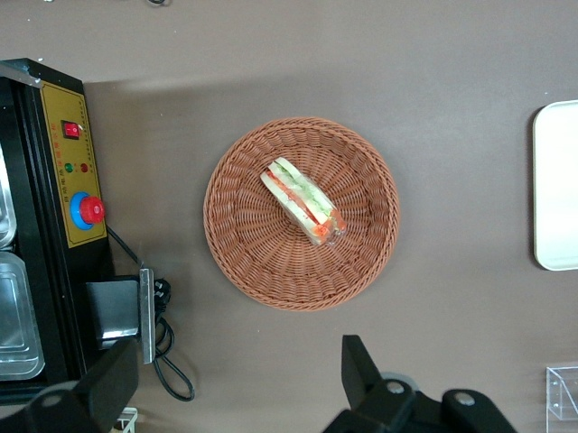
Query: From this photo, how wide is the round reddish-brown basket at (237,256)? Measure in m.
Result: 0.293
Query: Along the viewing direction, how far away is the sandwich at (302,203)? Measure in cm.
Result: 47.2
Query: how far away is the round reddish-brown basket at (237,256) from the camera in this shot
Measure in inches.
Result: 22.2
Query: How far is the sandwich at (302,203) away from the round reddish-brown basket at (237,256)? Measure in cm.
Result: 15.9
